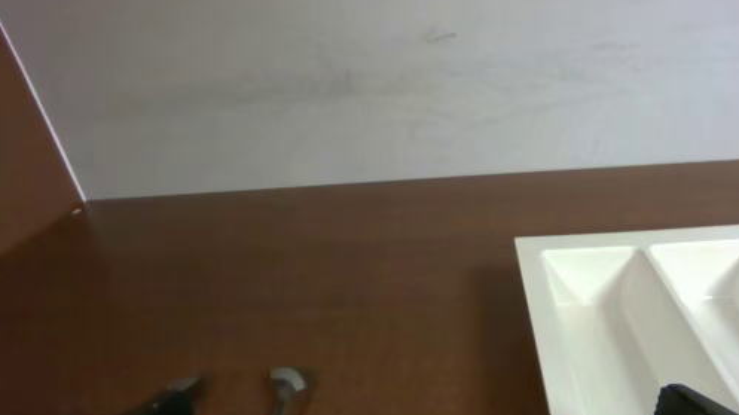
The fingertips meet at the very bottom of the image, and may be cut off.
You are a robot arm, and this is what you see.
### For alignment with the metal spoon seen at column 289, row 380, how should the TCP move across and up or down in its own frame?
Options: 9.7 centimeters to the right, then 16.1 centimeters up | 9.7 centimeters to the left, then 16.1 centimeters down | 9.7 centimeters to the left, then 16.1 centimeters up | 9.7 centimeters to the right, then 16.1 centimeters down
9.7 centimeters to the left, then 16.1 centimeters down

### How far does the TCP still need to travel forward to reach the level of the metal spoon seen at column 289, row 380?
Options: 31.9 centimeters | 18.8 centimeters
18.8 centimeters

